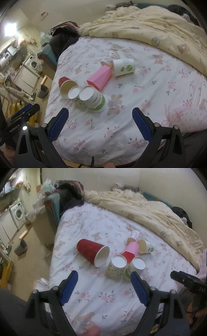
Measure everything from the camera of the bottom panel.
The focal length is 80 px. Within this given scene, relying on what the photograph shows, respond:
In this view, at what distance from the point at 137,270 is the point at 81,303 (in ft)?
0.66

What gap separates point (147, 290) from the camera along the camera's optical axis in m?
0.07

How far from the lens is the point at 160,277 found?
277 mm

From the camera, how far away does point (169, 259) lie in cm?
34.2

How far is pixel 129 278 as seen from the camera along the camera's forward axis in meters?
0.27

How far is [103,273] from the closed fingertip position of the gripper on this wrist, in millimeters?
170

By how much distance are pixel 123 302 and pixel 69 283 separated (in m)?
0.21

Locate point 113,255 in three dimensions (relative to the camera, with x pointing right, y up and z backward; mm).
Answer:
(43, -19, -354)

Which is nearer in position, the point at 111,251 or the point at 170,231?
the point at 111,251

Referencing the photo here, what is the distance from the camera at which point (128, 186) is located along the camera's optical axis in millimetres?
1177

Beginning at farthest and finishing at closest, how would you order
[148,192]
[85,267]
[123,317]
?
1. [148,192]
2. [85,267]
3. [123,317]

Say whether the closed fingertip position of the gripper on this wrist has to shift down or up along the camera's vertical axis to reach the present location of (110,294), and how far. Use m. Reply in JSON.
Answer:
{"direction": "down", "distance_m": 0.109}

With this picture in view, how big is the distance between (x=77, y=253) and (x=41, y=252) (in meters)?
0.93

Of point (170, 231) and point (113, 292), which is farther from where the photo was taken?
point (170, 231)

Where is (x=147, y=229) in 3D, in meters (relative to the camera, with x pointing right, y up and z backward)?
(0.322, 0.158, -0.509)

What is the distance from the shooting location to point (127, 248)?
0.32 metres

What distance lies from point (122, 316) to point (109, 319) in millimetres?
41

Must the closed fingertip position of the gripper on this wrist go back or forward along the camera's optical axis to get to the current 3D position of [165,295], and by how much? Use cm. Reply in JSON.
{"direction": "back", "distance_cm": 7.5}

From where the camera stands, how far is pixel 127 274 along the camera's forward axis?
10.58 inches

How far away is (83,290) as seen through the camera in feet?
0.76

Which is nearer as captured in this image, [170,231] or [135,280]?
[135,280]

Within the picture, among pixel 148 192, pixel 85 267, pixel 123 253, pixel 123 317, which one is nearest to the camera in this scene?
pixel 123 317

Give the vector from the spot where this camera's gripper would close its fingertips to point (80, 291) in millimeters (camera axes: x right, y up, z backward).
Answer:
(-74, -94, -94)

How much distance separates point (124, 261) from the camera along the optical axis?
26.0cm

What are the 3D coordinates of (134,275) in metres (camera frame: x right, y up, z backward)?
(0.042, -0.034, -0.100)

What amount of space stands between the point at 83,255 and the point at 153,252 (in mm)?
367

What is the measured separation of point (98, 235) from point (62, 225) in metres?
0.25
